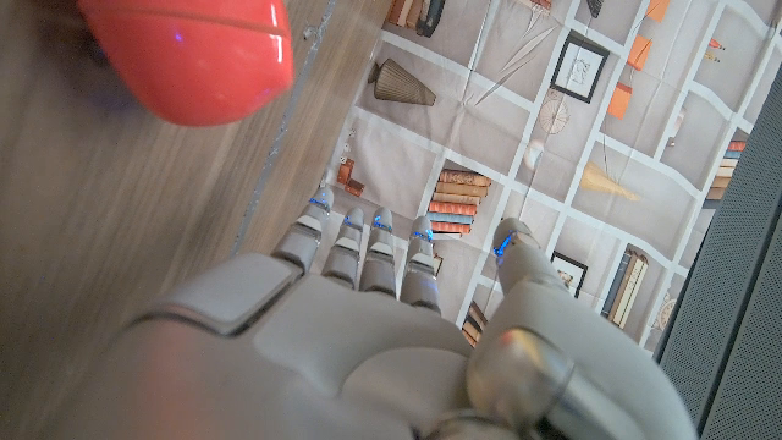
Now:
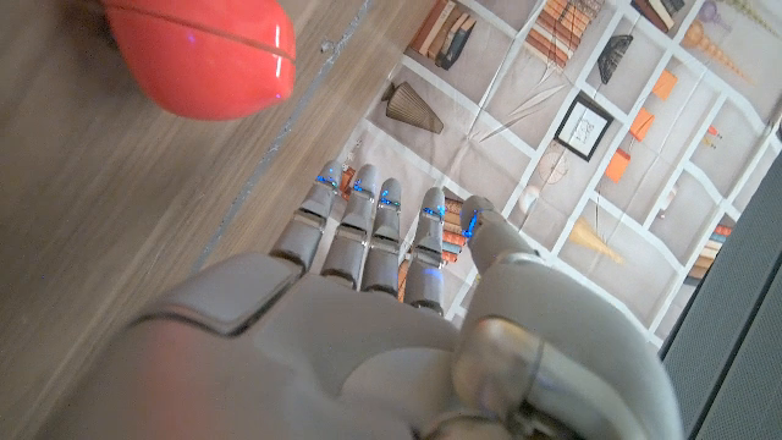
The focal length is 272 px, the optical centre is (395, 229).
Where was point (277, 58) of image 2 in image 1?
[277, 38]
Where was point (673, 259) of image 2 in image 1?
[689, 186]
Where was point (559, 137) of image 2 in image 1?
[555, 83]
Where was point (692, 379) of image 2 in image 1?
[718, 302]
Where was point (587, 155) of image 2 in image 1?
[587, 97]
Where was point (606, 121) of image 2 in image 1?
[602, 57]
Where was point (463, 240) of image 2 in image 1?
[474, 209]
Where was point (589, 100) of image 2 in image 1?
[581, 38]
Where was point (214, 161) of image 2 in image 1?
[220, 175]
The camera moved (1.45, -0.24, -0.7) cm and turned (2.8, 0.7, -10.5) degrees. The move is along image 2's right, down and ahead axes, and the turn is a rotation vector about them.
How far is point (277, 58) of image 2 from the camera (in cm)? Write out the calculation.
Match in image 1: (277, 38)
Lens distortion: small, but non-square pixels can throw off triangulation
Estimated depth ≈ 10.3 cm
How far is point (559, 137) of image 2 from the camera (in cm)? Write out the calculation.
Match in image 1: (555, 83)
Lens distortion: small, but non-square pixels can throw off triangulation
Estimated depth ≈ 57.7 cm
